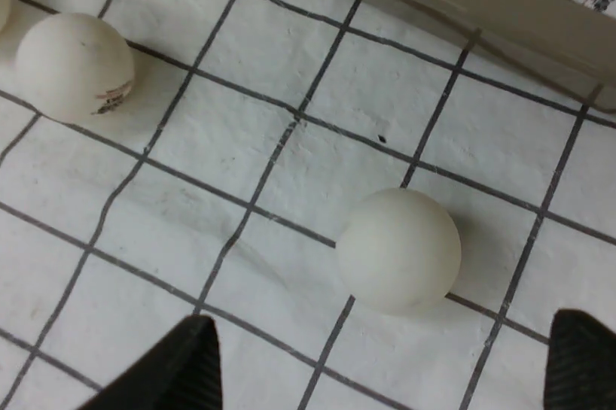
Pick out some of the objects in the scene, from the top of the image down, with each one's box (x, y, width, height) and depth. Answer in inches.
- white ping pong ball: [15, 14, 119, 109], 9.4 in
- white ping pong ball: [336, 189, 126, 125], 8.1 in

